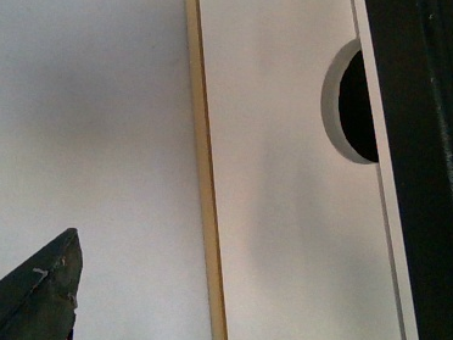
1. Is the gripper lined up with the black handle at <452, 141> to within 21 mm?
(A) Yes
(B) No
B
